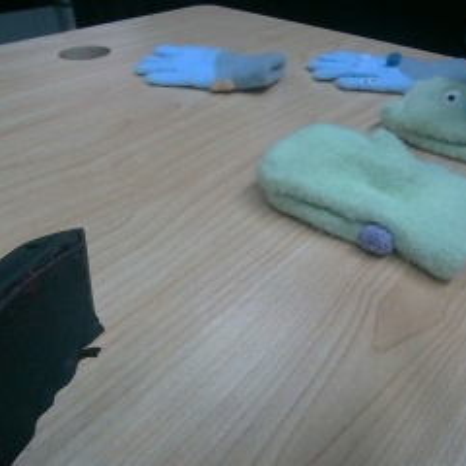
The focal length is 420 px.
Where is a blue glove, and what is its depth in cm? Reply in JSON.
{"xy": [216, 70], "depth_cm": 35.0}
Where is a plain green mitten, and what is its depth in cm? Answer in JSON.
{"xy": [344, 179], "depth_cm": 20.1}
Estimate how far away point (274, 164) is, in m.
0.206
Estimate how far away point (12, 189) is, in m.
0.227
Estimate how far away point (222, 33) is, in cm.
48.0
